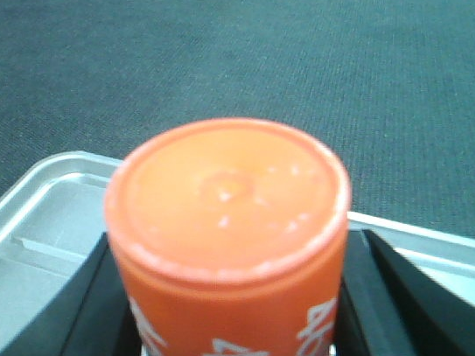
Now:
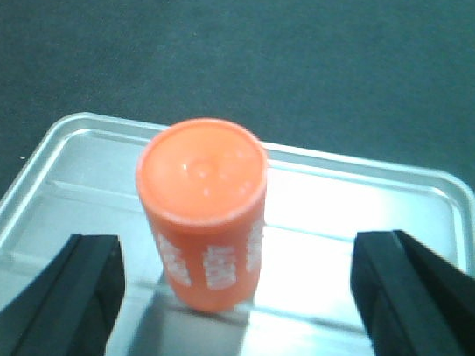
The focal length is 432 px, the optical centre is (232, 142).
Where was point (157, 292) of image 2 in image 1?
out of view
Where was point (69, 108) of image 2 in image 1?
[63, 147]
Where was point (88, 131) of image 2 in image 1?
[81, 176]
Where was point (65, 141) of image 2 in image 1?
[48, 186]
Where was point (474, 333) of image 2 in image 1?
on the gripper
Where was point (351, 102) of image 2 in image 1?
[426, 161]
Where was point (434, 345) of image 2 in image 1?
on the gripper
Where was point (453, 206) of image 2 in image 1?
out of view
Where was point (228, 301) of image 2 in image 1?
out of view
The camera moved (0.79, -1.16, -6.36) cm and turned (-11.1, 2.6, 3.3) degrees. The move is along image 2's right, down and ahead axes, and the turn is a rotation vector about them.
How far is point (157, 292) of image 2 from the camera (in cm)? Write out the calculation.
Same point in image 1: out of view, so can't triangulate
Estimated depth ≈ 19.6 cm
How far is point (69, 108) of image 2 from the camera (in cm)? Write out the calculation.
Same point in image 1: (63, 147)
Lens distortion: small
With the camera's turn undone = (63, 147) rotated by (11.1, -2.6, -3.3) degrees = (35, 72)
Disparity in y = 72 - 108 = -36 px
Pixels from centre = 72 - 142 = -70 px
Depth = (focal length × move down - pixels from centre × move ahead) / disparity = (432 × (-1.16) - (-70) × (-6.36)) / (-36) = (-501.12 - 445.2) / (-36) = -946.32 / (-36) = 26.3 cm
